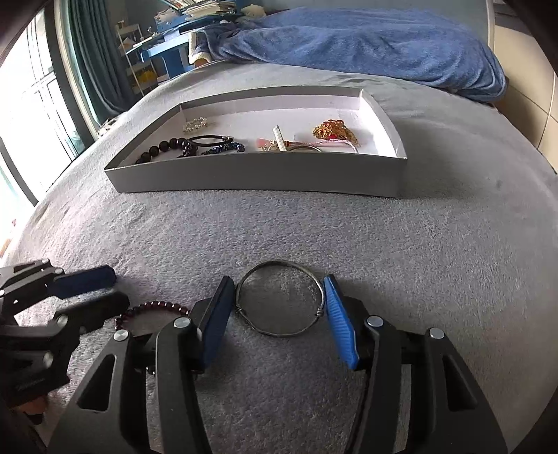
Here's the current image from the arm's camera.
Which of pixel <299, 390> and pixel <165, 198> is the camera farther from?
pixel <165, 198>
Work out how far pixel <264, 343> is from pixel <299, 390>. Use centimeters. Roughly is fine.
roughly 3 centimetres
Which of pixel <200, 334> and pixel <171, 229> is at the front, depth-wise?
pixel <200, 334>
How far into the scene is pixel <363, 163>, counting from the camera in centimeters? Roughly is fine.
roughly 13 centimetres
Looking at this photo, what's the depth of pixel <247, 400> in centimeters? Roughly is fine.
roughly 8 centimetres
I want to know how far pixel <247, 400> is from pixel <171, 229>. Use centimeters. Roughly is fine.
roughly 13 centimetres
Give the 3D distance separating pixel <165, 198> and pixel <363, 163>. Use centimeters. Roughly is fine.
roughly 17 centimetres
